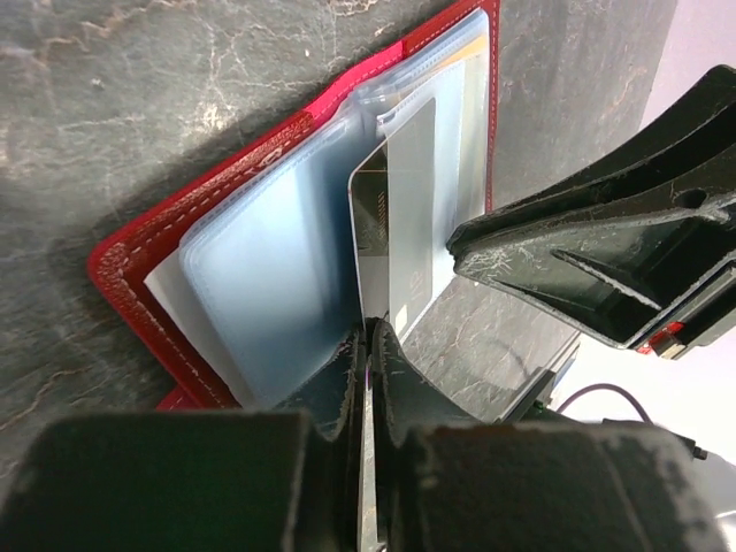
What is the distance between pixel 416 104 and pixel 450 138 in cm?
2.8

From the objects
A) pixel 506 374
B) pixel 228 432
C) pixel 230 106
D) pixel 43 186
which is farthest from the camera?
pixel 506 374

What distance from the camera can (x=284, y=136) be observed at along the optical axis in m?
0.103

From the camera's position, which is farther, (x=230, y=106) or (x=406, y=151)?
(x=406, y=151)

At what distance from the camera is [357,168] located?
114 millimetres

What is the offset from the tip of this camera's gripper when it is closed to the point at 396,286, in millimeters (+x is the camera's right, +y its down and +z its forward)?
(9, -16, 3)

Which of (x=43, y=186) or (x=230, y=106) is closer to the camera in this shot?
(x=43, y=186)

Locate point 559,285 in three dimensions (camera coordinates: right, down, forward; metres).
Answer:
(0.074, 0.003, 0.181)

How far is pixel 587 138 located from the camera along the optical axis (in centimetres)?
36.4

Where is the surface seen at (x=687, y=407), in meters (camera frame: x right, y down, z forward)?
(0.457, 0.191, 0.653)

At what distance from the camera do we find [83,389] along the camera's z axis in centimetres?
8.8

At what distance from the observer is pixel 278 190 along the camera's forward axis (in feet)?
0.331

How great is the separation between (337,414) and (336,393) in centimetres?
1.1

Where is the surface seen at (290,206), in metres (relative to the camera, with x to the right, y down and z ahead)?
(-0.020, -0.017, 0.106)

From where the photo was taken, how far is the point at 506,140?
0.742ft

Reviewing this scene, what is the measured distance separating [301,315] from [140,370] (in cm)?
4.1

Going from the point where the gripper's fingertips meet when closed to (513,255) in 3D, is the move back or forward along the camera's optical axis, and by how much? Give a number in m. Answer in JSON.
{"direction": "forward", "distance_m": 0.019}

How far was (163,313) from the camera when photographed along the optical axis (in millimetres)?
90

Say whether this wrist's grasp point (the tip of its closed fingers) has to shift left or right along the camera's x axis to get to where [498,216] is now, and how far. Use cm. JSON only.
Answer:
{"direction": "right", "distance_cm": 5.0}

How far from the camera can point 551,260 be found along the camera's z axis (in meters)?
0.170

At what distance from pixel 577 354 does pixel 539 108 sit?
1.902 ft

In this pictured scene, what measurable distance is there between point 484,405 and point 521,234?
0.218 metres

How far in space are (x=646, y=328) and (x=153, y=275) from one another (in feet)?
0.578

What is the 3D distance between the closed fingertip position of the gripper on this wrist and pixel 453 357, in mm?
120

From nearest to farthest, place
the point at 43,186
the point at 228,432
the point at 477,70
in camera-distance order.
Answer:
the point at 228,432
the point at 43,186
the point at 477,70

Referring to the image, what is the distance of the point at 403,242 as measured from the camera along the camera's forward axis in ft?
0.482
